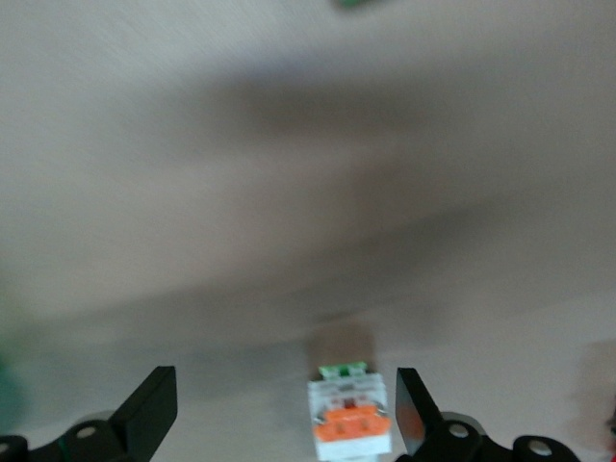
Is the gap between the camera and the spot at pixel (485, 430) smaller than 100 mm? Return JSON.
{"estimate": false}
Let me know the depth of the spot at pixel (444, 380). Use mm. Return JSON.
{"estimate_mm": 206}
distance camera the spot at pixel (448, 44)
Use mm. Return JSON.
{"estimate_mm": 134}
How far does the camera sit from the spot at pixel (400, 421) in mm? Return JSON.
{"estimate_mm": 142}
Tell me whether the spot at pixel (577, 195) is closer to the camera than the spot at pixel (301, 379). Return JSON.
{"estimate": true}
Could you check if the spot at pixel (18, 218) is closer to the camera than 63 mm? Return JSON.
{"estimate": false}
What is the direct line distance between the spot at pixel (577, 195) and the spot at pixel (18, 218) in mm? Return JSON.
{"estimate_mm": 238}
